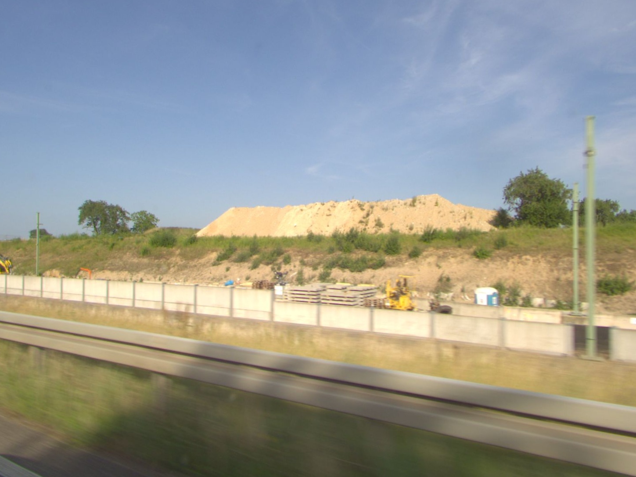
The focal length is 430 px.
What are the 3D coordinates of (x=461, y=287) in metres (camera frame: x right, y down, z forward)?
(13.42, 4.40, 41.06)

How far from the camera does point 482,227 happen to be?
6010 cm

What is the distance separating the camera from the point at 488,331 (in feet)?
51.4

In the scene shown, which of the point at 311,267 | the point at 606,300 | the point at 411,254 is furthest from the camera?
the point at 311,267

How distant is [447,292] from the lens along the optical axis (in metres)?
40.9

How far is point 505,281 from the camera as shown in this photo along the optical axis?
40.2 m

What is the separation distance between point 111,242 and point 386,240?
44.3 m

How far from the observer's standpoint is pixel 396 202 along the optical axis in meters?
71.2

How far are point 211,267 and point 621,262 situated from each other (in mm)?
45134

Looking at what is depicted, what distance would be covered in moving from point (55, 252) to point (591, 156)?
79826mm

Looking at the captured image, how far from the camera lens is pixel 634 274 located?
35933mm

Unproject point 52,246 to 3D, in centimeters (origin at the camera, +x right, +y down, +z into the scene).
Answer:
(-4819, 137, 7573)

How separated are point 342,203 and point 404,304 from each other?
46980mm

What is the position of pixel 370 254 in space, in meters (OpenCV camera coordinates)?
(6.05, 1.81, 51.00)

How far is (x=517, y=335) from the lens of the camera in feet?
49.7

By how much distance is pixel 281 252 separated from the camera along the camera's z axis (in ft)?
186

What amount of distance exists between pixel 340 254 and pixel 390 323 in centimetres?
3322

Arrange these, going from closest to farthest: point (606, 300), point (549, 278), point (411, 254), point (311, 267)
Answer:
point (606, 300) < point (549, 278) < point (411, 254) < point (311, 267)

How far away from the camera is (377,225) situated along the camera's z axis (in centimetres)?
6669

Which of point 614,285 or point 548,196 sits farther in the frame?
point 548,196

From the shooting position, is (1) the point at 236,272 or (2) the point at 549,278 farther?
(1) the point at 236,272

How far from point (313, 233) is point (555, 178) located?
3487cm

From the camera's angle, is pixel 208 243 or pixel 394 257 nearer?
pixel 394 257
